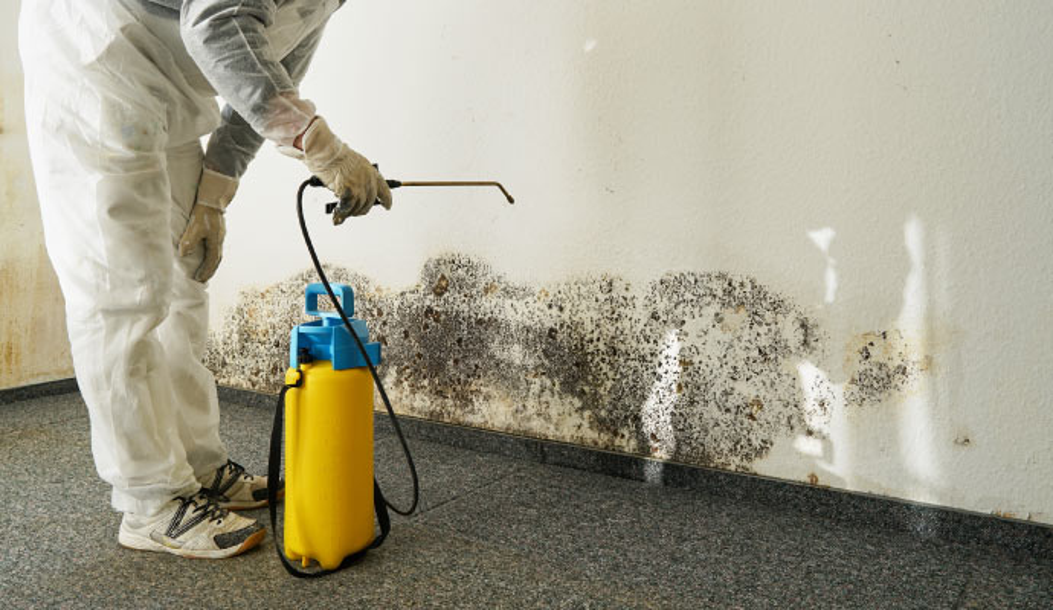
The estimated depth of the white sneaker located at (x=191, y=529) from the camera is 1.99m.
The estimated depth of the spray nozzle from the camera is 2.00m.
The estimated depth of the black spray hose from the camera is 1.89m.
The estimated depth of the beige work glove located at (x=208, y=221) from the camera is 2.23m.
